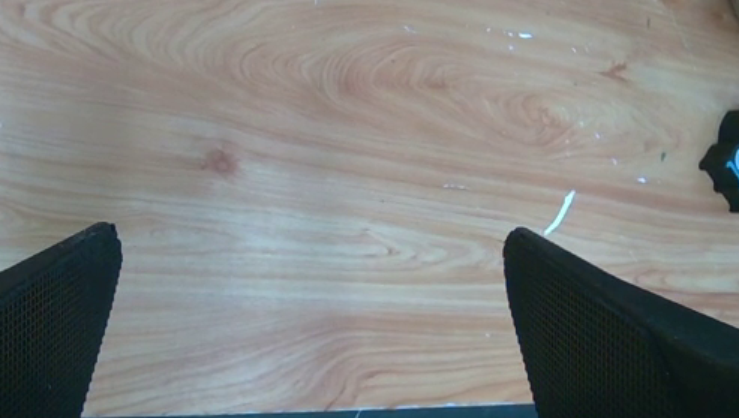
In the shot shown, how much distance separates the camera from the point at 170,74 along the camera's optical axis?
0.929ft

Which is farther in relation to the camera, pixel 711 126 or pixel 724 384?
pixel 711 126

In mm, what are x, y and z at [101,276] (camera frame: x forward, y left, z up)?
(133, 56, -14)

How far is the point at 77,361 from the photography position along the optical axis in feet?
0.397

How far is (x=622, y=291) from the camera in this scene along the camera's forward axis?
4.21 inches

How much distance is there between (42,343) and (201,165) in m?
0.193

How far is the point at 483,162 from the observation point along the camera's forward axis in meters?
0.368

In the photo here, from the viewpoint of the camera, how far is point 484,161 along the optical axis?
36.9 cm

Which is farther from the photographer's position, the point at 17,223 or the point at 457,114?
the point at 457,114

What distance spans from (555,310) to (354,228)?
0.700 feet

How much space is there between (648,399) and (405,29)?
28.0 cm

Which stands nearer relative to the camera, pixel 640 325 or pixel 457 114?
pixel 640 325

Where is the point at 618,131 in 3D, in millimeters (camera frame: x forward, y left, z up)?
(418, -155, 50)

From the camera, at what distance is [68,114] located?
263 mm

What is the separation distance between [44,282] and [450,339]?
0.915 ft

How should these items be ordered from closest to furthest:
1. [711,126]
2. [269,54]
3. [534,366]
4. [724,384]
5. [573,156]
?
[724,384]
[534,366]
[269,54]
[573,156]
[711,126]

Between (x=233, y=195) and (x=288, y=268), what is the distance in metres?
0.045

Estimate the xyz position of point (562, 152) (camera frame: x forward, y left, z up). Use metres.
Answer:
(0.396, -0.114, 0.035)

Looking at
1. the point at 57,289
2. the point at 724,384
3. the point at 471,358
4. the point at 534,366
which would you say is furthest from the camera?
the point at 471,358

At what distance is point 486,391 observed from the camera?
1.223 feet

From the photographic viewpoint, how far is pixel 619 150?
0.418 metres

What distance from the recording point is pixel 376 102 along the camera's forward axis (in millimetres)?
335
